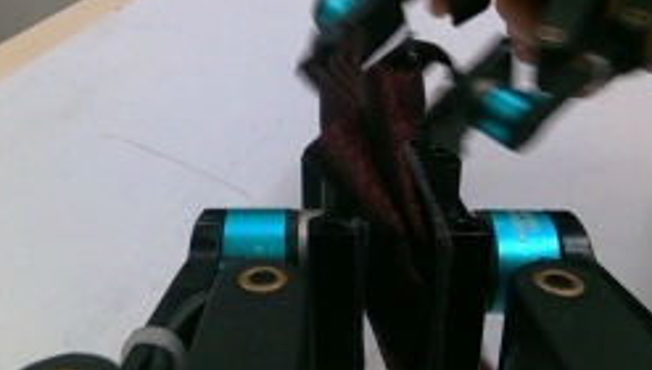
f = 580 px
- Estimate the distance that separates pixel (209, 33) and the fabric seen at (394, 162). A rough figure will do. Tell me briefly.
- approx 42 cm
- Tell me how far into the scene the fabric seen at (394, 162) sits, measured from the camera. A rough figure will do. Tell me briefly.
- Approximately 9 cm.
- What's the depth to pixel (209, 33)? A rough figure will do. Tell me briefly.
- It's about 48 cm away.
- Depth to pixel (555, 149), please. A rough figure will do. Tell me briefly.
- Pixel (555, 149) sits about 40 cm away.
- Tell me the distance from the viewpoint to pixel (428, 173). A rough figure will do. Tell me briefly.
- Somewhere near 10 cm.
- Of pixel (460, 128) and pixel (510, 262), which one is farther from the camera? Tell me briefly.
- Pixel (460, 128) is further away.
- Pixel (38, 299) and pixel (252, 336): which one is nearer to the camera? Tell me briefly.
- Pretty sure it's pixel (252, 336).
- In the actual world, pixel (252, 336) is how far from pixel (460, 128)? A rough figure will do. Tell me briefly.
- It's about 11 cm.
